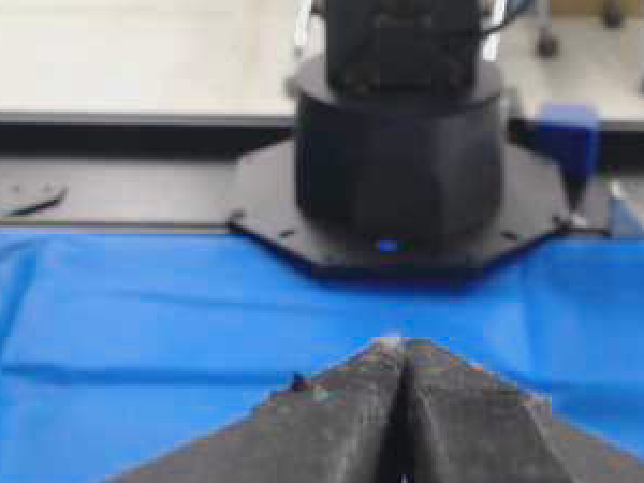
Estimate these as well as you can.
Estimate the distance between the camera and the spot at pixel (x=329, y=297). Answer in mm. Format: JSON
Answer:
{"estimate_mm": 772}
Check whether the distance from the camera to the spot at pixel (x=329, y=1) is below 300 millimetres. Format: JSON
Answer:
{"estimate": false}
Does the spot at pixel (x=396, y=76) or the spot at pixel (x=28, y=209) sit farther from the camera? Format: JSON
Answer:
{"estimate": "spot at pixel (x=28, y=209)"}
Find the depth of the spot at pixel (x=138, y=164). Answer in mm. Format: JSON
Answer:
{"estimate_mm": 934}
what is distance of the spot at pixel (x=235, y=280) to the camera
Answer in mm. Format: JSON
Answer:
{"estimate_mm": 790}
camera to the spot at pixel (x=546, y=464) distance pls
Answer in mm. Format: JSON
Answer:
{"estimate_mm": 101}
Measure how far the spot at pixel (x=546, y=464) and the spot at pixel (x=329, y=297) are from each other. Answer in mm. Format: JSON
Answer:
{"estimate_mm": 672}
